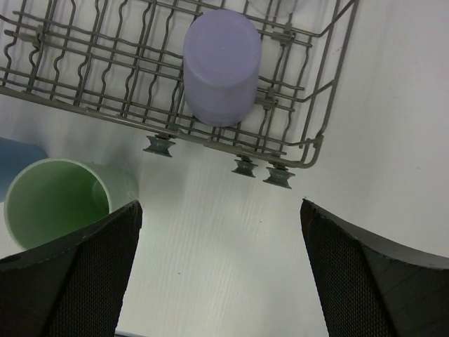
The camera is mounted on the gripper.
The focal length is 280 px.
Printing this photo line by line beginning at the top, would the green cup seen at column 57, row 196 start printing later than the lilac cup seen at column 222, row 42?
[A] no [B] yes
[B] yes
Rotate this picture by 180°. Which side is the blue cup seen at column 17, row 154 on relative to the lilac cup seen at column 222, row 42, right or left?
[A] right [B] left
[A] right
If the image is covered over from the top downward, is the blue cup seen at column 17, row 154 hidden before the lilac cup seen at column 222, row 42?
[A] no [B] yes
[A] no
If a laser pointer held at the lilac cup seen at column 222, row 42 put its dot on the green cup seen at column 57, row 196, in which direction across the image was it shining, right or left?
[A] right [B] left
[B] left
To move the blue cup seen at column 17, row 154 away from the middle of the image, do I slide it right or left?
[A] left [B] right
[A] left
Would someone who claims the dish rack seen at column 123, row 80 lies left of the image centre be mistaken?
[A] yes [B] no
[B] no
